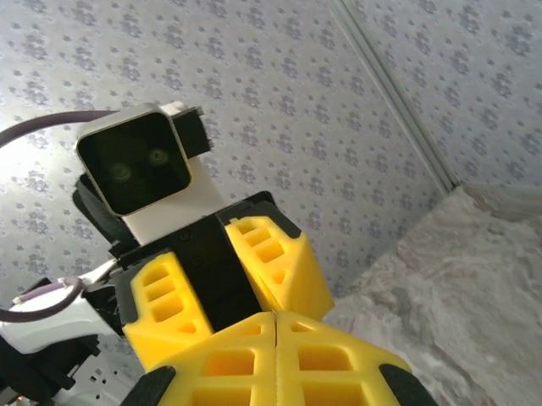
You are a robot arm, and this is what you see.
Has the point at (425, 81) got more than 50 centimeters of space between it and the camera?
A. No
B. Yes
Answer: B
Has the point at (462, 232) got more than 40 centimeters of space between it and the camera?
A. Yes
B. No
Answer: A
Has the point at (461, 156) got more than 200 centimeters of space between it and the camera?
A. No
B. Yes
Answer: A
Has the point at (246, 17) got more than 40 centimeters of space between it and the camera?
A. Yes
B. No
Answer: A
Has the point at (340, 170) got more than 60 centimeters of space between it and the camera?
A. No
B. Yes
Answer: B
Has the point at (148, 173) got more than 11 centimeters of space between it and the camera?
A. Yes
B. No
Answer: A
